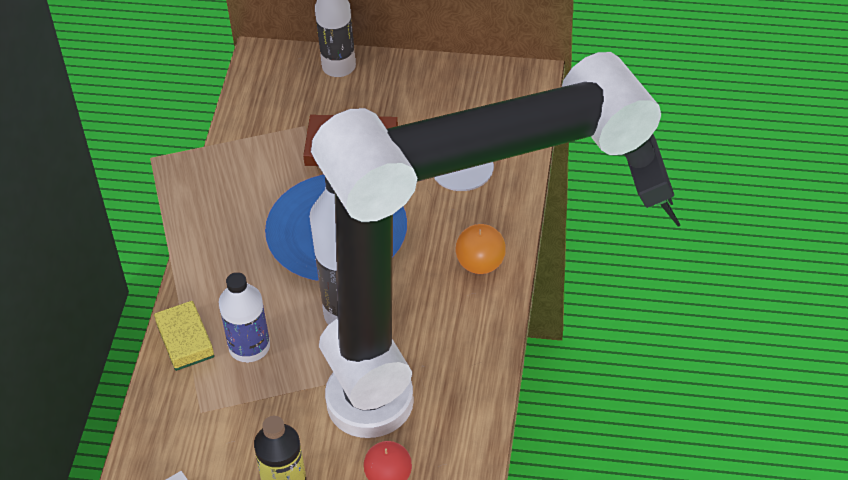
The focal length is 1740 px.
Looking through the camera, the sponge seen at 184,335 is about 2.67 metres away.
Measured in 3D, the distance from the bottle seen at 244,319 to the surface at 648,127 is 0.66 metres.
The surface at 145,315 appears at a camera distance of 3.78 metres.
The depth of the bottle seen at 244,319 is 2.59 metres.
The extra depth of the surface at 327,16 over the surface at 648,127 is 0.53 metres.
